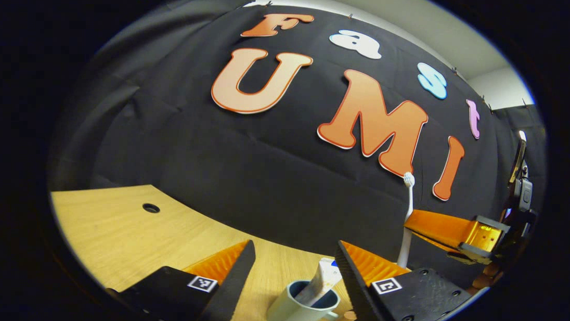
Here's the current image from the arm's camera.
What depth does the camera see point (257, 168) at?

50.6 cm

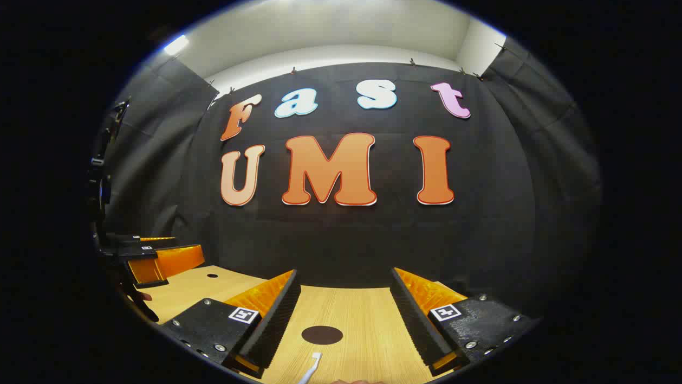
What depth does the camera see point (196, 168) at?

77.9 cm

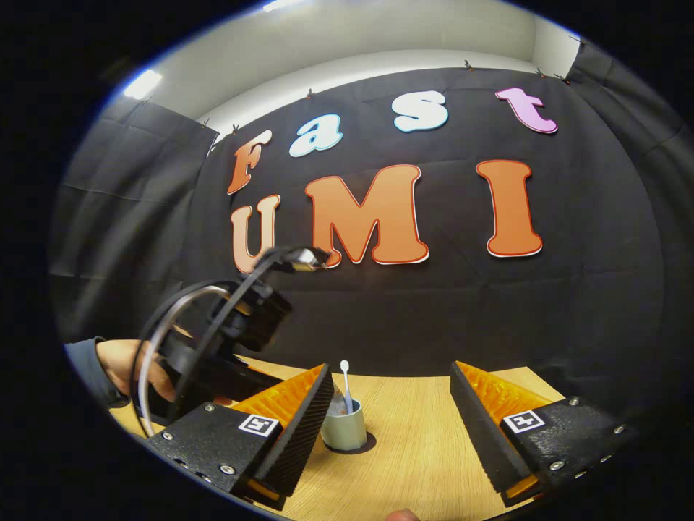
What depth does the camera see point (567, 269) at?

36.9 cm

